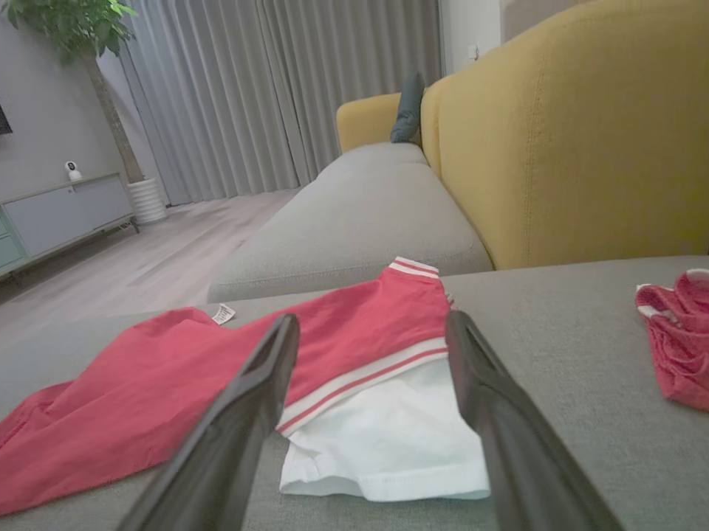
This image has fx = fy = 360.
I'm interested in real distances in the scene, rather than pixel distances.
### I'm wondering how far the spot at (201, 252) is from the spot at (172, 419).
2.14 m

### I'm wondering how far the spot at (390, 184) is from the spot at (682, 125).
0.77 m

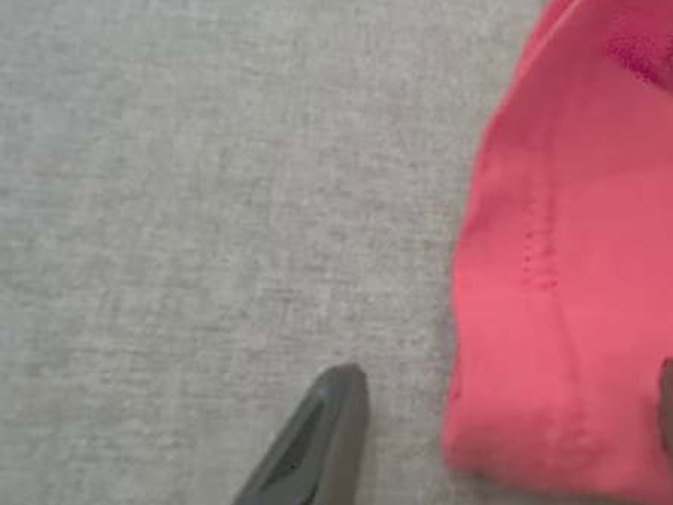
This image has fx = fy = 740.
### I'm wondering how far the spot at (259, 423) is from the spot at (228, 269).
0.03 m

### I'm wondering how far the spot at (243, 53) is from the spot at (494, 72).
0.05 m

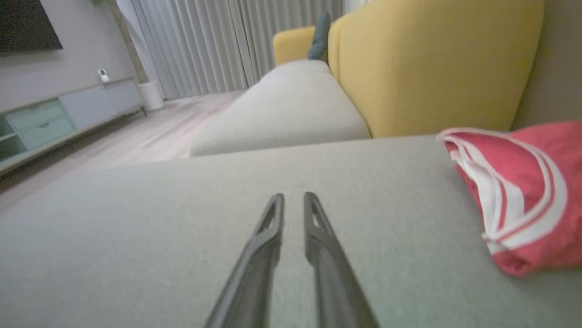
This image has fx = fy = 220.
### I'm wondering how far the spot at (105, 97) is from the spot at (506, 86).
3.19 m

### I'm wondering how far the spot at (144, 175) is from the spot at (253, 172).
0.24 m

